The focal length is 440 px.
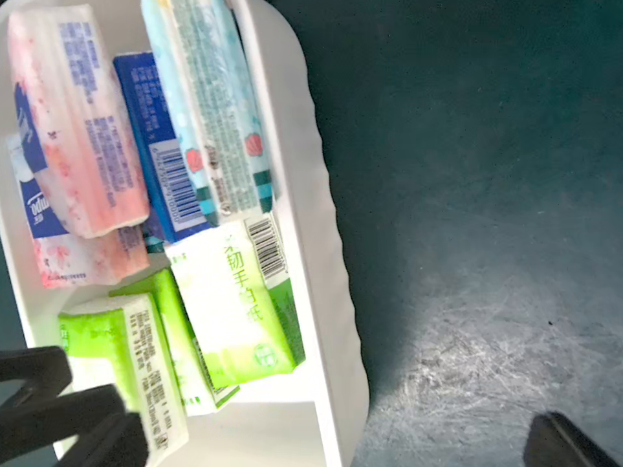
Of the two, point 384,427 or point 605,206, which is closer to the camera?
point 605,206

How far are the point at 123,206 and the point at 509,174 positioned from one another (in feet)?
0.515

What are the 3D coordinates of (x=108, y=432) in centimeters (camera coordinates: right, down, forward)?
(-3.9, 3.5, 8.8)

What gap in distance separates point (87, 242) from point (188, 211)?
56mm

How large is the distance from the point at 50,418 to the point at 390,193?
0.498 feet

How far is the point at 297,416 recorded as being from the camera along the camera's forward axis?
250 mm

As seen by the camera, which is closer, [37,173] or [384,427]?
[37,173]

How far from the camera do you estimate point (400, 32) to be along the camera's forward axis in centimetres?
18.9

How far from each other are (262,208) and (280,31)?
0.074 meters

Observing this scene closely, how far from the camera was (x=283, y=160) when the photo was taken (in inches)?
5.99

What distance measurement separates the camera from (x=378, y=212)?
0.210 meters

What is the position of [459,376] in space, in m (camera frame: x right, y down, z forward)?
(0.070, 0.062, 0.209)

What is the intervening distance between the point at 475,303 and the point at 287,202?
0.103 m

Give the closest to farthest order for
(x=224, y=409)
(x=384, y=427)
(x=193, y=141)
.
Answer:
(x=193, y=141) < (x=384, y=427) < (x=224, y=409)

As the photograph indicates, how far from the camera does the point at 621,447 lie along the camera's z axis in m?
0.187

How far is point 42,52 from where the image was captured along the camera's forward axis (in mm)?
150

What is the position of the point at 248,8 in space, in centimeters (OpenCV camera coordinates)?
(-2.1, -7.2, 14.4)

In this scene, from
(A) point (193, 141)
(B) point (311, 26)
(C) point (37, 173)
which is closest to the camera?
(A) point (193, 141)

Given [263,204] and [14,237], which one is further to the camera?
[14,237]

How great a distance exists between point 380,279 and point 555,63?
0.116 meters

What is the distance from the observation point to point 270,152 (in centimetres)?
15.1

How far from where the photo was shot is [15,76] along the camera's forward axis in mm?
157

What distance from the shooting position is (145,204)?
17.0cm
